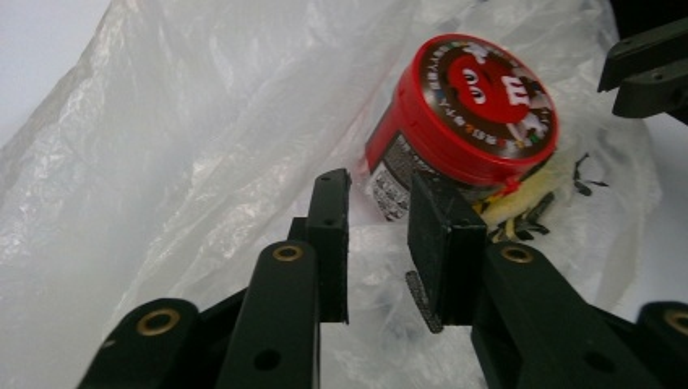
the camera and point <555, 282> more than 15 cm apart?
No
